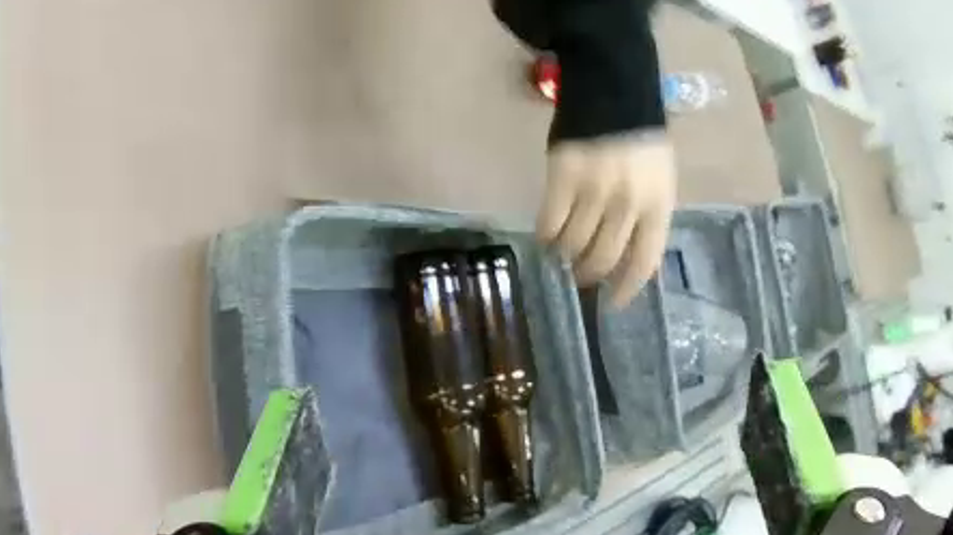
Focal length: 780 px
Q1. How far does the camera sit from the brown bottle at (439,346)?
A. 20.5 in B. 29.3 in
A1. A

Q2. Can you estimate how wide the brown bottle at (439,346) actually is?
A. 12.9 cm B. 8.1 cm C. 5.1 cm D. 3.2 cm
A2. C

